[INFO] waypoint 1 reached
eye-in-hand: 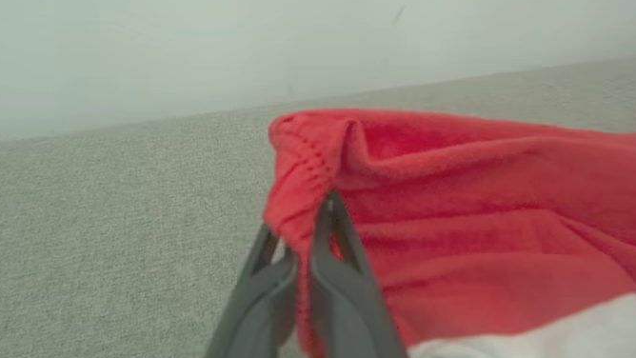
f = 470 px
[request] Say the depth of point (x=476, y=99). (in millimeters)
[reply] 352 millimetres from the camera.
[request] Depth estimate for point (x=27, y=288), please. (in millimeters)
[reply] 199 millimetres or so.
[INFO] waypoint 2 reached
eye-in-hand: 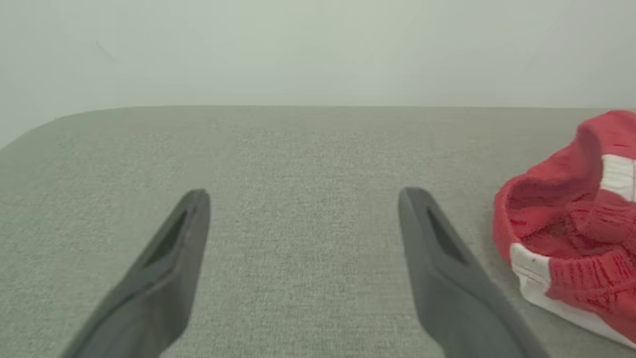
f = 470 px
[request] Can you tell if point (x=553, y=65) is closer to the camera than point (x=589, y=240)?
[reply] no
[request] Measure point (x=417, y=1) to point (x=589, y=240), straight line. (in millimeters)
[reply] It comes to 456 millimetres.
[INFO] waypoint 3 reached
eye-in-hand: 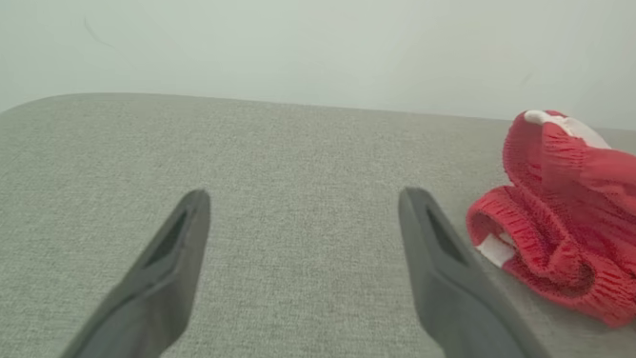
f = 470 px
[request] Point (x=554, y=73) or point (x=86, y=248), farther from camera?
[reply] Point (x=554, y=73).
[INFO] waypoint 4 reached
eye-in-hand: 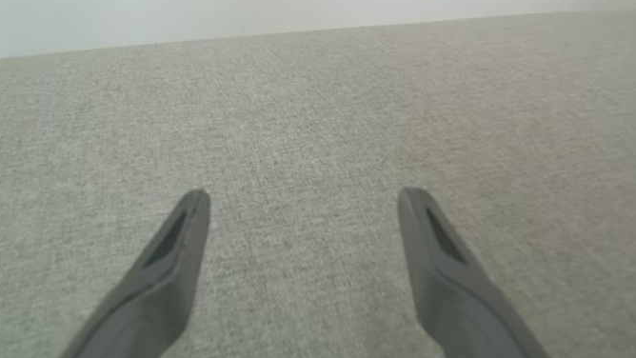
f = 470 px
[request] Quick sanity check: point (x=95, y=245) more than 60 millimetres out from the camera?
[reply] yes
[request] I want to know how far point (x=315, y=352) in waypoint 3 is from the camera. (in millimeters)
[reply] Looks like 218 millimetres.
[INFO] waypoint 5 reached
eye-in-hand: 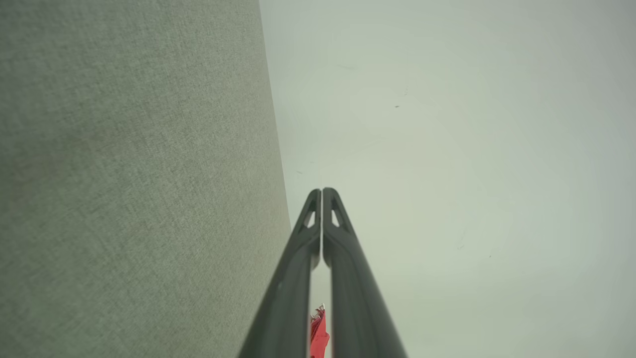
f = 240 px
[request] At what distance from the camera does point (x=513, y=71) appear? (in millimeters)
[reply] Maybe 425 millimetres.
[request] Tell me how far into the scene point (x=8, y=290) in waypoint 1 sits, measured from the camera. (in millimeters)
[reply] I'd say 198 millimetres.
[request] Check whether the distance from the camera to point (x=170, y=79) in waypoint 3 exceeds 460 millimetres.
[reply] yes
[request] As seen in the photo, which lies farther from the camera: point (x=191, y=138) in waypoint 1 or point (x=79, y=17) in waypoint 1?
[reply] The farther one is point (x=79, y=17) in waypoint 1.
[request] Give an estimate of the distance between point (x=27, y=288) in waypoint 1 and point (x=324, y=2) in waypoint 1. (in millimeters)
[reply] Straight line: 380 millimetres.
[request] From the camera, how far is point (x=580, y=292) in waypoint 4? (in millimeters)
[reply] Maybe 126 millimetres.
